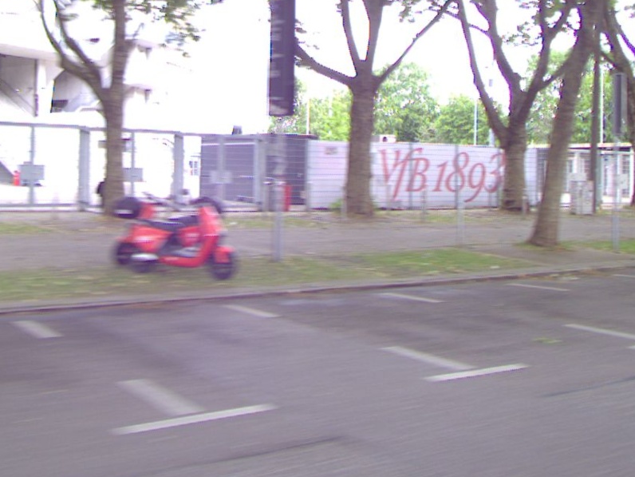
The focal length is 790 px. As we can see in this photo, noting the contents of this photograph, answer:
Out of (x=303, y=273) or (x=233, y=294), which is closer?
(x=233, y=294)

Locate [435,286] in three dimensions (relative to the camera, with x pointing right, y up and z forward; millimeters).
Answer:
(1579, -615, 11079)

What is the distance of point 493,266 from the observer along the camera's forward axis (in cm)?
1336

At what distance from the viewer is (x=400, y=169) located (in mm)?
31556

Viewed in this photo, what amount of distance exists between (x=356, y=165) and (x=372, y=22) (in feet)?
12.5

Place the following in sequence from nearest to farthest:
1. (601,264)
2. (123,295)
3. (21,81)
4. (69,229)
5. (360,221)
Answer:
1. (123,295)
2. (601,264)
3. (69,229)
4. (360,221)
5. (21,81)

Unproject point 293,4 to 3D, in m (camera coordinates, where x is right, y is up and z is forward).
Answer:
(-0.38, 3.69, 12.72)

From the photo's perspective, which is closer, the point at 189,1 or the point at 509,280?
the point at 509,280

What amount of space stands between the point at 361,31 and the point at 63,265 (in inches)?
548

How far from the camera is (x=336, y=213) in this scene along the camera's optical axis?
69.8 ft

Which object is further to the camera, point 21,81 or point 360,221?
point 21,81

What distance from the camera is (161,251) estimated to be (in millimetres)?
11092

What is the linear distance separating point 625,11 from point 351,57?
16723mm

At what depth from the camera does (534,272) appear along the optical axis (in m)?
13.2

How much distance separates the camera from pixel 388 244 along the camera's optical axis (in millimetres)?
15475

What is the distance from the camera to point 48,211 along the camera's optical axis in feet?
62.7

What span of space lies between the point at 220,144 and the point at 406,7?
341 inches

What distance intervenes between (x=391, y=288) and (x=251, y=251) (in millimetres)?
3397

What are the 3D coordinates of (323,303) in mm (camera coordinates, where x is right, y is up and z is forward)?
(53, -708, 9263)

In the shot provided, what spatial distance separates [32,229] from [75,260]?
13.5ft

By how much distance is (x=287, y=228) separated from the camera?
17.7 m

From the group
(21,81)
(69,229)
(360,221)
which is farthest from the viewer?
(21,81)

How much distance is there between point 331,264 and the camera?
1246 cm
